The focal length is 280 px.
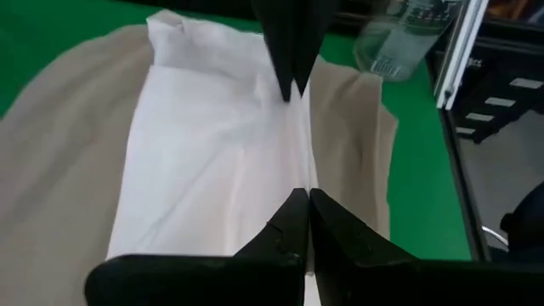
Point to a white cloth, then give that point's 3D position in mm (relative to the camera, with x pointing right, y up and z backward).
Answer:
(212,161), at (-40, -4, -178)

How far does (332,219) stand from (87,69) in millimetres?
218

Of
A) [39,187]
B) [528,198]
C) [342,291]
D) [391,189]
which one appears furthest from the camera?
[528,198]

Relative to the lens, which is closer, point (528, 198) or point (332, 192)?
point (332, 192)

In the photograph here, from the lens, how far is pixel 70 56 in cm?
20.6

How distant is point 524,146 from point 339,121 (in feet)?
5.301

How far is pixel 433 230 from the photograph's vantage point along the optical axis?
26.1cm

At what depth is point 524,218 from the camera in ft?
1.655

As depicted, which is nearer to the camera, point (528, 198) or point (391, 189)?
point (391, 189)

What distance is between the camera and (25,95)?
18.8cm

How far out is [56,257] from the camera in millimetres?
152

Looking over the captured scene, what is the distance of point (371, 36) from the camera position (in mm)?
322

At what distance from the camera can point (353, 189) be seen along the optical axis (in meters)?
0.188

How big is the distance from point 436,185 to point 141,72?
0.298 meters

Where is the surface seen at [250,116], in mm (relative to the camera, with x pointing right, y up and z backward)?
(-16, 26, -188)

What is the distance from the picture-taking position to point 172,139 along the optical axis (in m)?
0.183

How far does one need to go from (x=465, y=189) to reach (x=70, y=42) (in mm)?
473

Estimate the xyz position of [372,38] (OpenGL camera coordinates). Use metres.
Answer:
(0.116, 0.138, -0.321)
